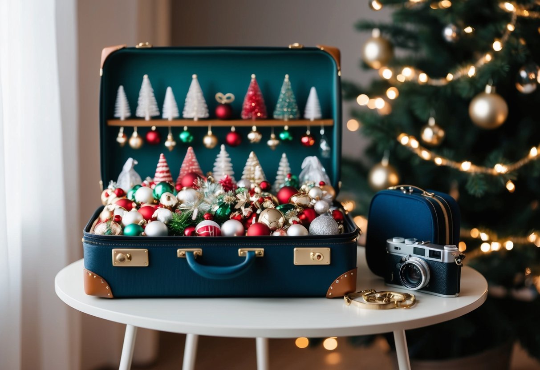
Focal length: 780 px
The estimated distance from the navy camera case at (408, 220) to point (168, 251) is 0.41 m.
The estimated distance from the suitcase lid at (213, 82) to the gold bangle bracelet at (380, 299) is 0.62 m.
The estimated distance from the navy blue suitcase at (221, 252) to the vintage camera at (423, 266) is 0.32 m.
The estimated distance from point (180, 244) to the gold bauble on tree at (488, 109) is 0.80 m.
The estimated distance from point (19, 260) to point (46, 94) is 0.35 m.
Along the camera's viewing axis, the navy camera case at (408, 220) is 1.31 m out.
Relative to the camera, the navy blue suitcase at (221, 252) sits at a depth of 1.22 m.
